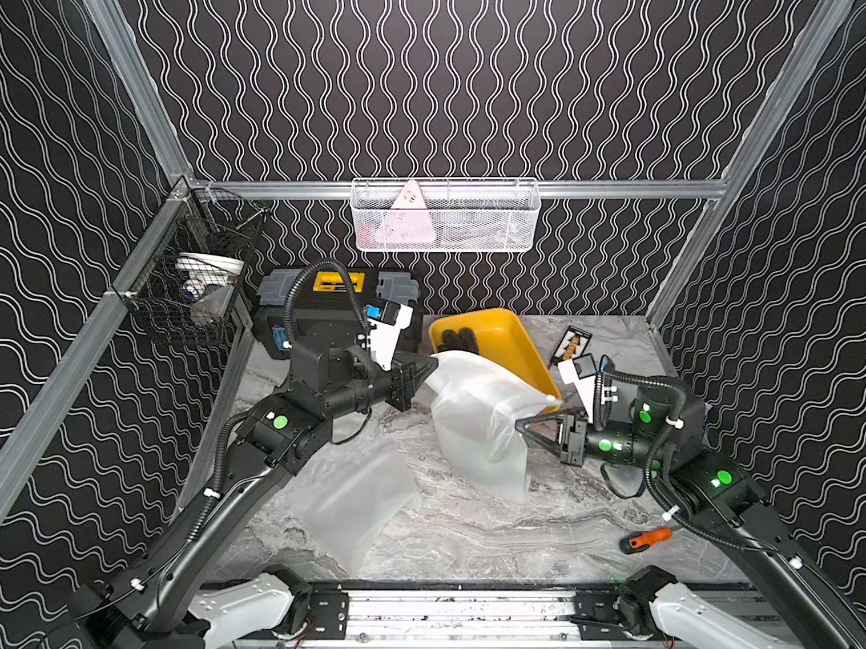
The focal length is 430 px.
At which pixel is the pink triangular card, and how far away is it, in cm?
(407, 221), 88.0 cm
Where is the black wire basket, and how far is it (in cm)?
(190, 279), 88.3 cm
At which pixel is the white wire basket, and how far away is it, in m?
(391, 214), 0.905 m
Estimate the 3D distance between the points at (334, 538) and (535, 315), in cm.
80.8
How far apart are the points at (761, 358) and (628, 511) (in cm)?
40.6
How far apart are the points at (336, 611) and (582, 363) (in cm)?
60.0
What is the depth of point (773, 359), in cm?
81.3
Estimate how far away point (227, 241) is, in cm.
96.3
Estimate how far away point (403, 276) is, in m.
1.07
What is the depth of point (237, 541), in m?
0.85
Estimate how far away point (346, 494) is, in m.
0.90
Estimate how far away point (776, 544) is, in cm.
44.0
